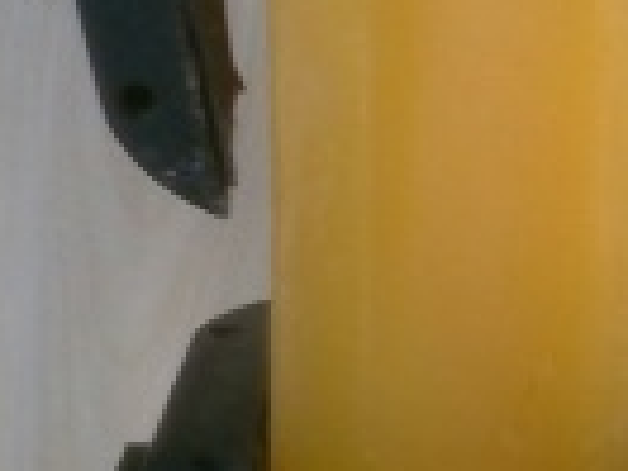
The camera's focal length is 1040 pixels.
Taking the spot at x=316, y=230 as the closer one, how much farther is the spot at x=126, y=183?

0.155 m.

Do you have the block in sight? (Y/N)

Y.

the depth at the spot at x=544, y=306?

0.065 m.

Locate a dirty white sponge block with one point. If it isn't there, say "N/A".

N/A

